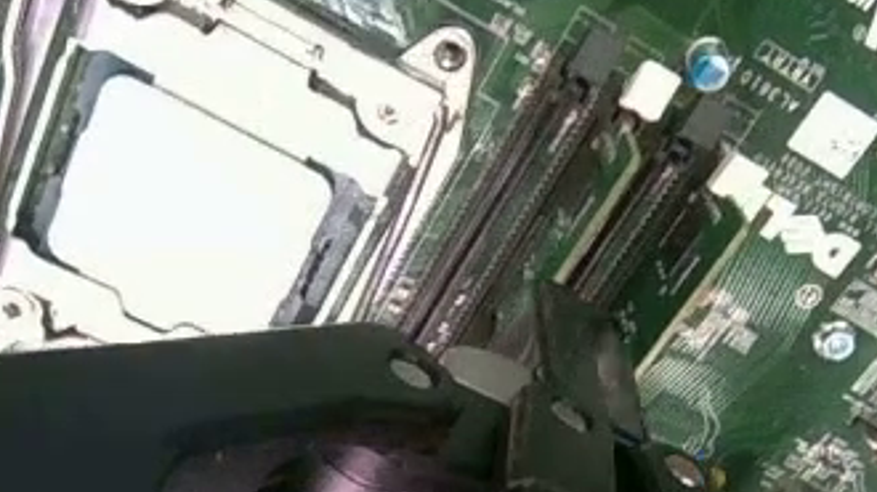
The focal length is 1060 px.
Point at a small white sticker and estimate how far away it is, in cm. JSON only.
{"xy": [838, 134], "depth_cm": 18.8}
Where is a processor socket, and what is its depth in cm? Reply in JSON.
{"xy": [205, 166], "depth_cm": 18.4}
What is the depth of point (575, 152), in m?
0.19
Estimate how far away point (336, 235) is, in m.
0.19
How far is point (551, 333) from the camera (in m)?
0.15
